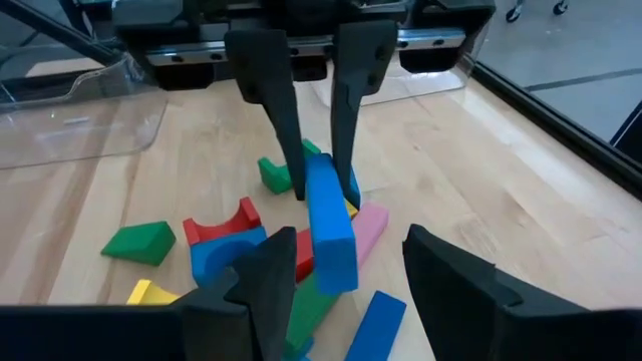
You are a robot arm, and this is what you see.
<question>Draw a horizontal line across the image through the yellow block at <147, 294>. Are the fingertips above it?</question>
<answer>yes</answer>
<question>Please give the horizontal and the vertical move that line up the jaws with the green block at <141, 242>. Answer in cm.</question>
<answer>left: 16.2 cm, down: 8.6 cm</answer>
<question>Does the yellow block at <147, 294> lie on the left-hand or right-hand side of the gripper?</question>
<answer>left</answer>
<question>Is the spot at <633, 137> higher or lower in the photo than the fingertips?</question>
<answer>higher</answer>
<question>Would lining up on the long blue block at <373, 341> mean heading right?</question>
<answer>yes</answer>
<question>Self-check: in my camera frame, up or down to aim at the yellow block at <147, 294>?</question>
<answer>down</answer>
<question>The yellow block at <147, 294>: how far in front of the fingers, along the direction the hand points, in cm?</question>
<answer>9.1 cm</answer>
